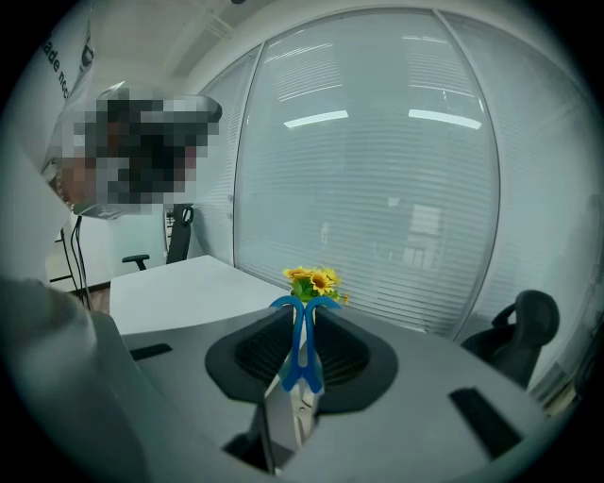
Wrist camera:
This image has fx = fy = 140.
From the camera, how far is point (319, 163) in centimeters?
Answer:
46.2 centimetres
Depth estimate for point (235, 167), please. Measure in centimeters.
Answer:
64.9 centimetres
Report the depth value at point (176, 236). Measure in centimeters.
Answer:
85.9 centimetres
What's the depth to point (212, 254) in centimeters?
Answer:
87.5 centimetres
Kindly provide the distance between point (176, 236) and point (353, 215). Measure in centimeters.
Answer:
118.0 centimetres
What depth would a depth sensor at the camera report for point (258, 360) in centimeters?
Answer:
6.3 centimetres
